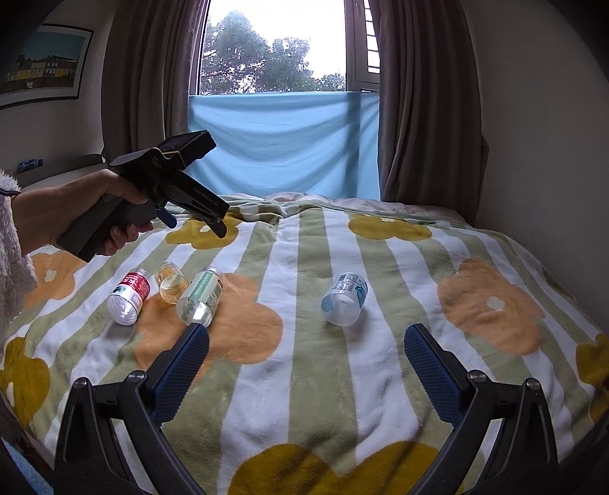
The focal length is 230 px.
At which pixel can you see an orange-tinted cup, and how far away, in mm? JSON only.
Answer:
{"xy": [171, 283], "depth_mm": 373}

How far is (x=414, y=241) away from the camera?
0.542 m

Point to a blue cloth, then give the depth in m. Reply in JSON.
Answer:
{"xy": [283, 145], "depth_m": 1.097}

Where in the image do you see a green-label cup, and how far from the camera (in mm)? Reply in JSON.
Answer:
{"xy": [201, 297], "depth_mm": 322}

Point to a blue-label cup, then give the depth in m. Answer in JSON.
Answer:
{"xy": [345, 299], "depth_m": 0.325}

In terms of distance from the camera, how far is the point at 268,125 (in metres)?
1.051

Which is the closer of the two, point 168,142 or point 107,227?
point 107,227

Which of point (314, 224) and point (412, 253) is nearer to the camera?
point (412, 253)

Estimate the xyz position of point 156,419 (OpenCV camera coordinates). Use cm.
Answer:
(-5.2, 5.6, 5.6)

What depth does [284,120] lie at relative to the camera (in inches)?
40.94

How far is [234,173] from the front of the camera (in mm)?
1155

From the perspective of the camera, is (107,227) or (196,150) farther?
(196,150)

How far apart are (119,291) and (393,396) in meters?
0.432

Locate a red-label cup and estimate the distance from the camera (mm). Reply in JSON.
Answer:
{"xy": [129, 295], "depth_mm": 308}

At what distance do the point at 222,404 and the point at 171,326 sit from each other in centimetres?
18.4

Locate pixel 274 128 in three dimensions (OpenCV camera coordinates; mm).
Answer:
(-156, -677, 1057)

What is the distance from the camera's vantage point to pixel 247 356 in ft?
0.933

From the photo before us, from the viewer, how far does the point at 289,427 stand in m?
0.192

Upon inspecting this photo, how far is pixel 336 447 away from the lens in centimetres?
17.5

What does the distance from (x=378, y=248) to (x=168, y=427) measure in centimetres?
52.5

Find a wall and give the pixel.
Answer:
[533,133]

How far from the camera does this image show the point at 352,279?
0.356 m

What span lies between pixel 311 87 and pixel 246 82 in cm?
35.7
